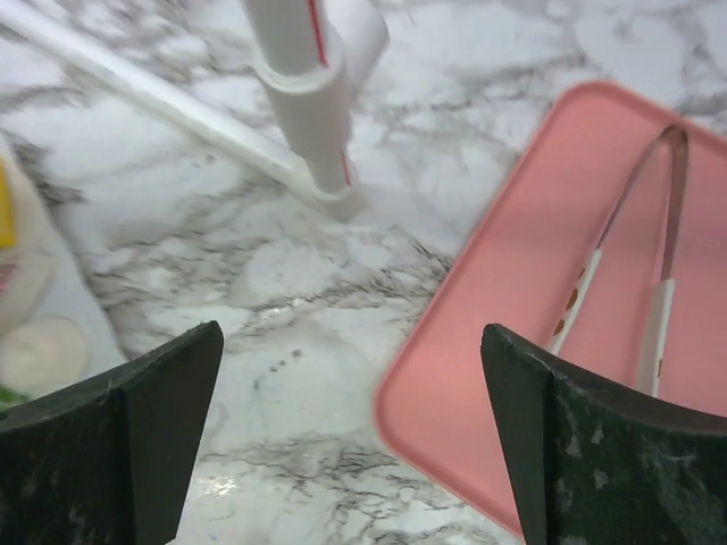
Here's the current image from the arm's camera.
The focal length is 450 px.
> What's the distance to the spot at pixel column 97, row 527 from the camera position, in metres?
About 0.083 metres
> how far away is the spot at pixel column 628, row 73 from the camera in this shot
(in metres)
About 0.338 metres
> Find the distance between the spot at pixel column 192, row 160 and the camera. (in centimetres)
About 34.9 centimetres
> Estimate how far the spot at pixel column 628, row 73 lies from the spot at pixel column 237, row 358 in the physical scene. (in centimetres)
About 36.4 centimetres
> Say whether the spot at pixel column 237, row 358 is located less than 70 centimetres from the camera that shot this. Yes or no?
Yes
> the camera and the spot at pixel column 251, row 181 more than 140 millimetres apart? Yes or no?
Yes
